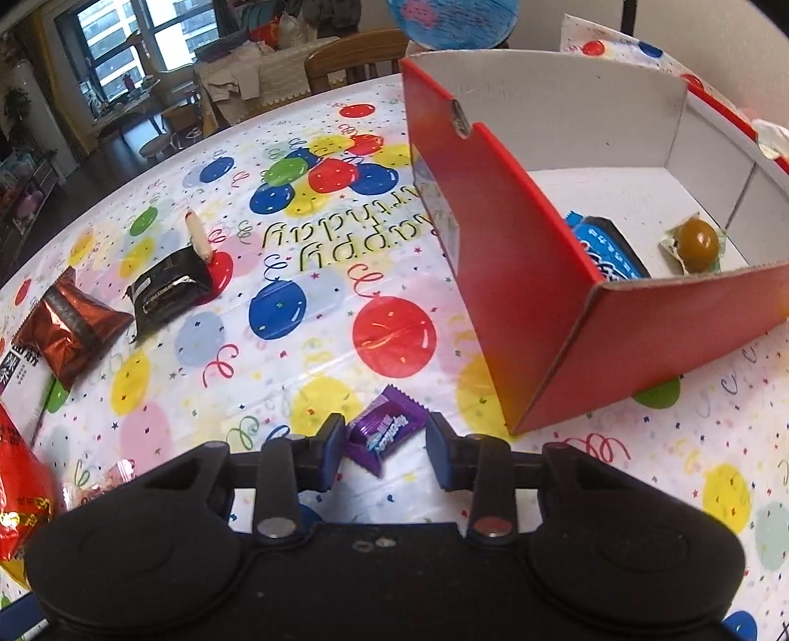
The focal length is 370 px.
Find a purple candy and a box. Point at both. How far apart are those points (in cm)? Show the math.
Purple candy: pixel (393, 417), depth: about 16.8 cm
Box: pixel (519, 139), depth: about 24.7 cm
Gap in the image plane: about 21.8 cm
Depth gap = 24.7 - 16.8 = 7.9 cm
Total distance = sqrt(gap in the image plane^2 + depth gap^2) = sqrt(21.8^2 + 7.9^2) = 23.2 cm
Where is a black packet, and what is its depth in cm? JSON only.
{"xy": [171, 288], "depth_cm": 21.7}
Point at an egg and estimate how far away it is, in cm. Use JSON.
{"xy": [697, 239], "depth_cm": 18.4}
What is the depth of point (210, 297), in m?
0.235
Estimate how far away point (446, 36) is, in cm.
26.3
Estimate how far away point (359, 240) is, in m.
0.246
